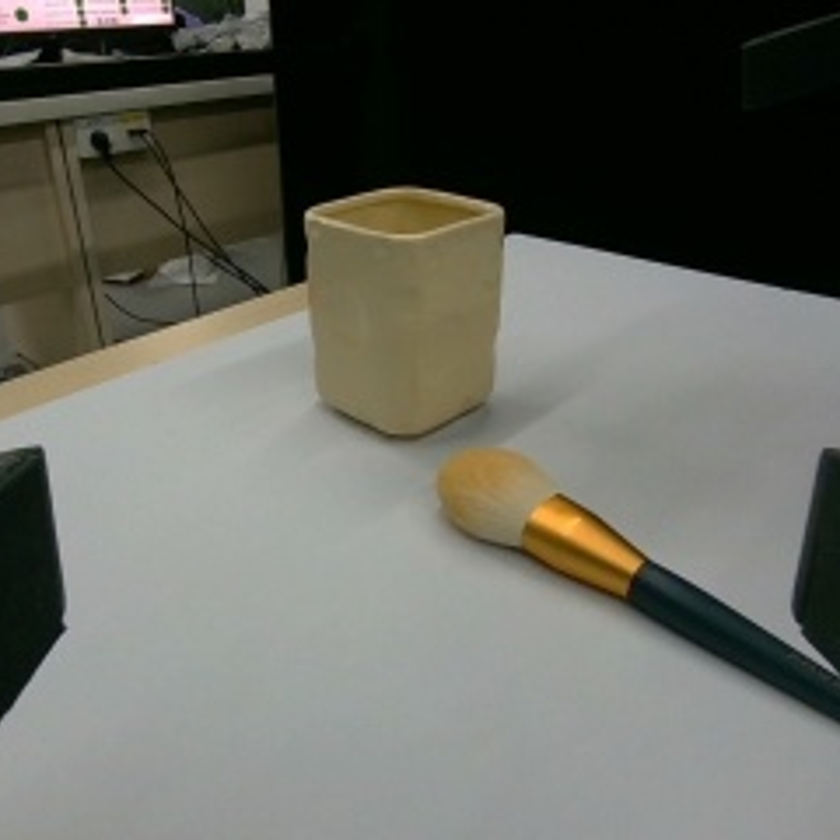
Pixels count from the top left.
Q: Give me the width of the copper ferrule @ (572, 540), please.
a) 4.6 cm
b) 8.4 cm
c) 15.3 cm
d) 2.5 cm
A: d
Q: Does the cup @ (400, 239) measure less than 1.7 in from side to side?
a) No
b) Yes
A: a
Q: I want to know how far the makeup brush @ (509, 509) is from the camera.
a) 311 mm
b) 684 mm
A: a
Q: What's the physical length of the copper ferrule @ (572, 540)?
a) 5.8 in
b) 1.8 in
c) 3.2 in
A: b
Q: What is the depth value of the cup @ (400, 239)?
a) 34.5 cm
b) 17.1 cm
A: a
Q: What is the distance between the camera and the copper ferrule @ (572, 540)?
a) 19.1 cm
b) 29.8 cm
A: b
